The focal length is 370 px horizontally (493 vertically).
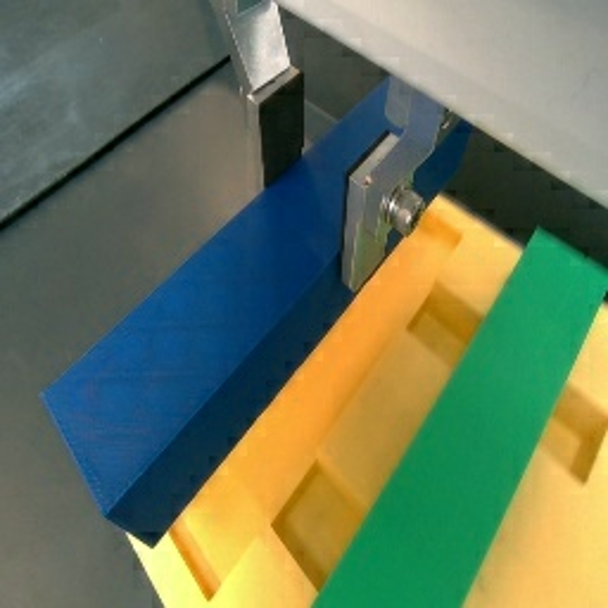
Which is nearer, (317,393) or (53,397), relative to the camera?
(53,397)

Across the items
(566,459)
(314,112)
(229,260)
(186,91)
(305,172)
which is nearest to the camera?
(229,260)

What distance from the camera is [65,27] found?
35.9cm

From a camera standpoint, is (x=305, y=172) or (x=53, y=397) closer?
(x=53, y=397)

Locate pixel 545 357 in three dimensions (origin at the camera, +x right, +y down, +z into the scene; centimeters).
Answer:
(10.8, 1.7, 15.9)

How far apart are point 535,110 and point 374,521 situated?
113 millimetres

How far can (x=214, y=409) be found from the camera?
0.12 meters

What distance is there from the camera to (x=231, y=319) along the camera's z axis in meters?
0.13

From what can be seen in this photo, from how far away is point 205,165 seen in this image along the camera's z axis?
0.36 metres

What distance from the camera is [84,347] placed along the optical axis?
27.5cm

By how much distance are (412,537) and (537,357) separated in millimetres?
83

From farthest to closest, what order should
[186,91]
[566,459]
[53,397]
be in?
[186,91]
[566,459]
[53,397]

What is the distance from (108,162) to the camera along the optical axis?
1.216 feet

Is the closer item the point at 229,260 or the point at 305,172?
the point at 229,260

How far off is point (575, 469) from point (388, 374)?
9.5cm

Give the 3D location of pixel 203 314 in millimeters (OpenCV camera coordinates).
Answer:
(-32, 3, 128)

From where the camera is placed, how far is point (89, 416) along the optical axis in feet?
0.37

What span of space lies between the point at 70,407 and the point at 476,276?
205mm

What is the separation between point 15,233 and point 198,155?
17.4 centimetres

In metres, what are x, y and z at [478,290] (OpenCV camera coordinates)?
(0.103, -0.005, 0.210)

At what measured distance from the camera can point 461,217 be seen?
0.771 feet

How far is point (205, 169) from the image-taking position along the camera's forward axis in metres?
0.35
